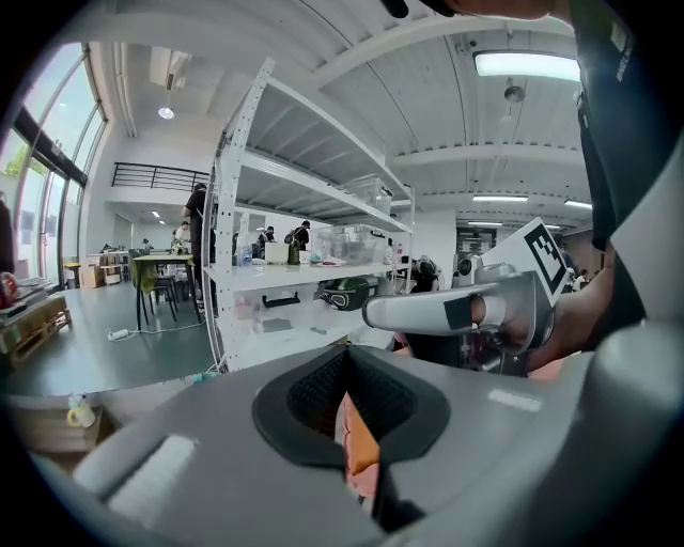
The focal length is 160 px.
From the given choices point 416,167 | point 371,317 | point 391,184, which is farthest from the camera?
point 416,167

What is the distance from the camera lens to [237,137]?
378 mm

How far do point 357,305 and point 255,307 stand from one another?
2.988 feet

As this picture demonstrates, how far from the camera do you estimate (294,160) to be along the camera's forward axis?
1123 millimetres

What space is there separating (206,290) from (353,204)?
1031 millimetres

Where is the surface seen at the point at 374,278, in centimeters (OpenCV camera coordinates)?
(28.7, 12.2, 181.9)

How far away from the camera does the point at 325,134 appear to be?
2.674 ft

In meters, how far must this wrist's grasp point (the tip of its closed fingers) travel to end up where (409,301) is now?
0.046

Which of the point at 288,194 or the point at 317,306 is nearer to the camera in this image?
the point at 288,194

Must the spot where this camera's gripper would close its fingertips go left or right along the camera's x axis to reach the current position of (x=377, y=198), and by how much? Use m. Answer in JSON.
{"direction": "right", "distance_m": 0.233}

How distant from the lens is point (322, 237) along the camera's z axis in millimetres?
1251

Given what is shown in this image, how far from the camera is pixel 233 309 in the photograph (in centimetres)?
44.5

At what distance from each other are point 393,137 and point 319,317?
9.005ft

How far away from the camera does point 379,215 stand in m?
1.227

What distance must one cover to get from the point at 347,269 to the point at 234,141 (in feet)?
2.591

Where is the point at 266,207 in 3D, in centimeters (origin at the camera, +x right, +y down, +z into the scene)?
(-59.4, -43.0, 104.7)

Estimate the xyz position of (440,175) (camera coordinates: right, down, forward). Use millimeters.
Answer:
(2011, -2028, 3004)

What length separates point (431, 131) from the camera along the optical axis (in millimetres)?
1797

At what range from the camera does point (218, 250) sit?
399 millimetres

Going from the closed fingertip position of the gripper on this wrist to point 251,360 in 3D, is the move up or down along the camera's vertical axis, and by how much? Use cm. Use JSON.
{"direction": "down", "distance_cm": 33.1}

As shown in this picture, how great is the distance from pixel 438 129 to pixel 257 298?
2898 millimetres

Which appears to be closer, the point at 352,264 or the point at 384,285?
the point at 352,264

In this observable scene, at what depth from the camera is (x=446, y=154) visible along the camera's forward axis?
2088 millimetres

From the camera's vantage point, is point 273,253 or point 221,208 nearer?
point 221,208

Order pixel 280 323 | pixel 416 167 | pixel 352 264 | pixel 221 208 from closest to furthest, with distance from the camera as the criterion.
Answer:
1. pixel 221 208
2. pixel 280 323
3. pixel 352 264
4. pixel 416 167

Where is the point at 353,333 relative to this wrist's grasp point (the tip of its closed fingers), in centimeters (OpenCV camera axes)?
(3.5, 69.3, 162.5)

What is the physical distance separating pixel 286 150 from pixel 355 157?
1.660 ft
